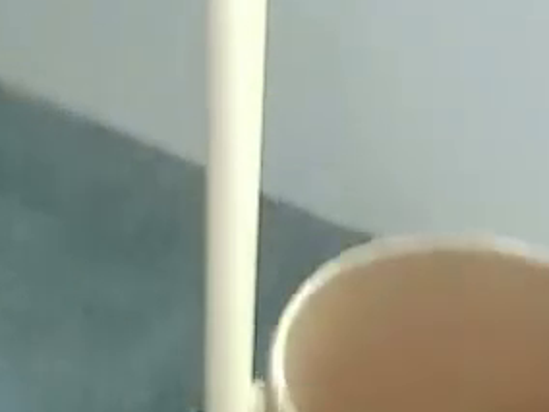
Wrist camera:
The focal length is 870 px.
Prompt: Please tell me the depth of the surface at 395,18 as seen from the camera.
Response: 47.6 centimetres

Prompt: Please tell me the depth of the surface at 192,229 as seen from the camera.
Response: 52.0 centimetres

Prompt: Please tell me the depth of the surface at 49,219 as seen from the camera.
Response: 51.7 centimetres

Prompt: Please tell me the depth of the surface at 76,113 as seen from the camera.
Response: 64.5 centimetres

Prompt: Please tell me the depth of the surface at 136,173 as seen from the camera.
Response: 57.4 centimetres

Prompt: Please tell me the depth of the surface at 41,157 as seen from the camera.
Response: 58.3 centimetres

